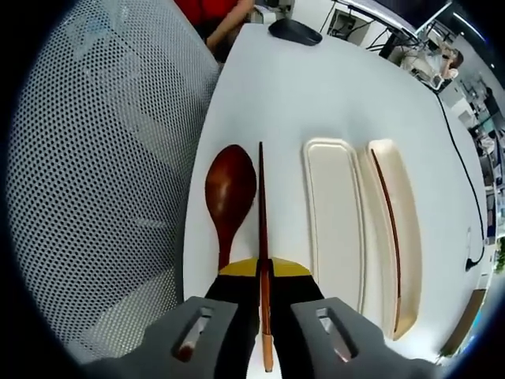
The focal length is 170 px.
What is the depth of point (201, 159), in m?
0.14
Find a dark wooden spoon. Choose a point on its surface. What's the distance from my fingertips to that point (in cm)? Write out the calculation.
Where the fingertips would meet: pixel (275, 252), depth ≈ 12.8 cm
Dark wooden spoon: pixel (230, 181), depth ≈ 12.6 cm
Forward = object depth − fingertip depth = 12.6 − 12.8 = -0.2 cm
Right of the fingertips ≈ -3.4 cm
Down from the fingertips ≈ -5.7 cm
Straight-line distance = √(forward² + right² + down²) = √((-0.2)² + (-3.4)² + (-5.7)²) = 6.6 cm
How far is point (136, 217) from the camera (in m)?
0.11
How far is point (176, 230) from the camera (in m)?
0.15
